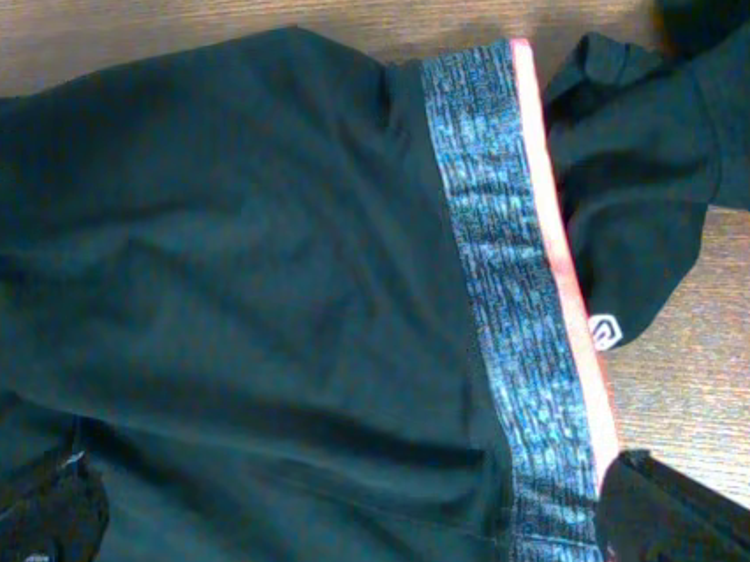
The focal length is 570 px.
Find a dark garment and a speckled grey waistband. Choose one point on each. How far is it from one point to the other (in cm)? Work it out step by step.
Dark garment: at (171, 231), depth ≈ 29.3 cm
Speckled grey waistband: at (469, 78), depth ≈ 23.3 cm
Difference in the image plane ≈ 15.2 cm
Depth difference = 29.3 − 23.3 = 6.0 cm
Distance = √(difference in the image plane² + depth difference²) = √(15.2² + 6.0²) = 16.3 cm
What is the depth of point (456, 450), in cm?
25.0
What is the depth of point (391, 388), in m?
0.258
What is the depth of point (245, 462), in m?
0.277
